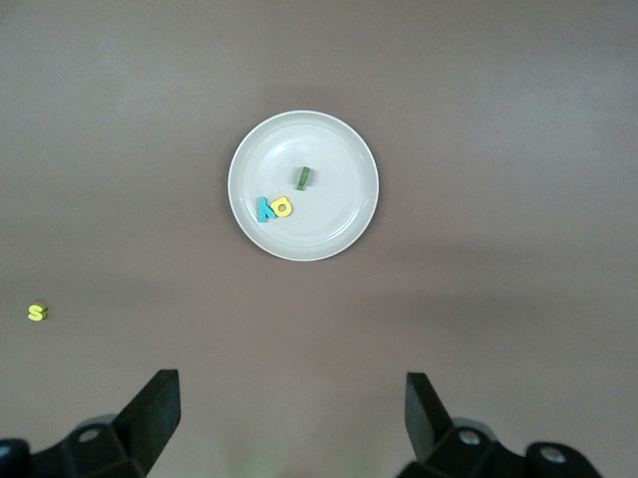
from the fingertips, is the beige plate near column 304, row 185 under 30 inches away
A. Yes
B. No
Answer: A
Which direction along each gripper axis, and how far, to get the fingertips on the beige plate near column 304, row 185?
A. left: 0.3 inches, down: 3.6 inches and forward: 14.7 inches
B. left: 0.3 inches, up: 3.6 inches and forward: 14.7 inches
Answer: B
